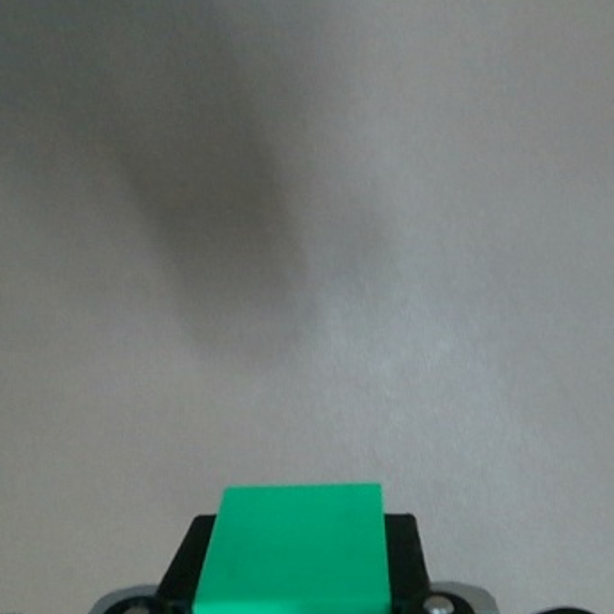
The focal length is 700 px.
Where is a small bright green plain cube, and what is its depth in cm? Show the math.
Position in the image: (292, 600)
Edges: (194, 604), (389, 604)
Size in the image = 389 - 194 = 195 px
True size: about 3.3 cm
Distance from the camera = focal length * true size / size in the image = 700 * 3.3 / 195 = 11.8 cm
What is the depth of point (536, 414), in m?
0.28
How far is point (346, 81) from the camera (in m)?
0.25
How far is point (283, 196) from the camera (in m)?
0.25
